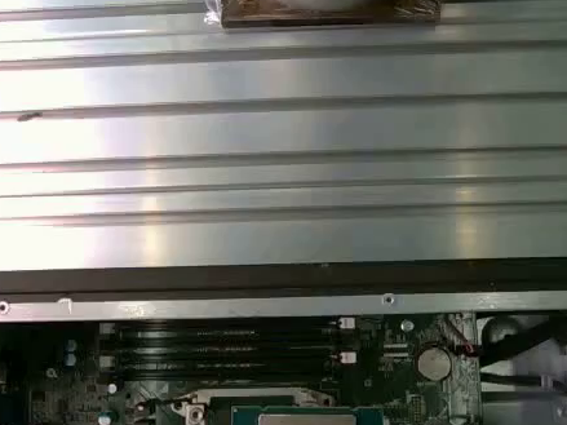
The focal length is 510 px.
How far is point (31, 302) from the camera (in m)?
0.182
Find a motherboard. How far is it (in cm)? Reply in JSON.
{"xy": [133, 404], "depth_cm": 32.4}
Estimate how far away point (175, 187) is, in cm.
36.9
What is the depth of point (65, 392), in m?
0.327
